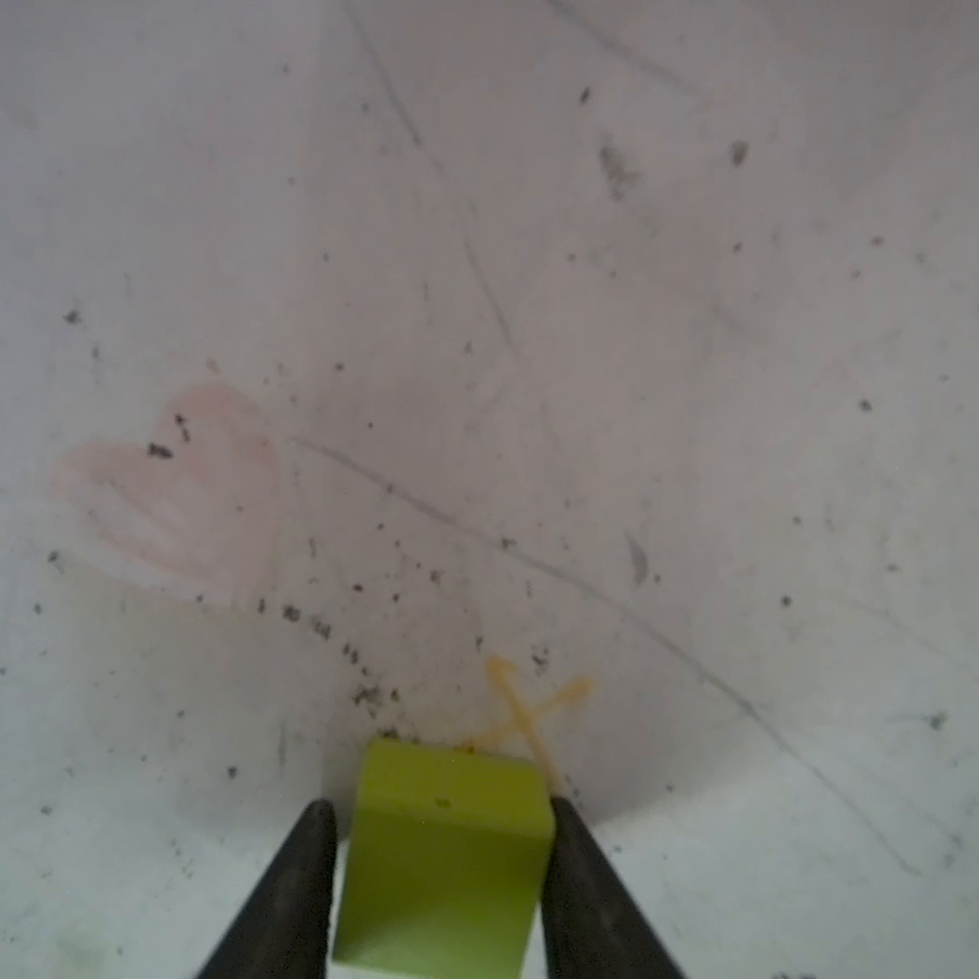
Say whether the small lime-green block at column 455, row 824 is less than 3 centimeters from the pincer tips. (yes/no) Yes.
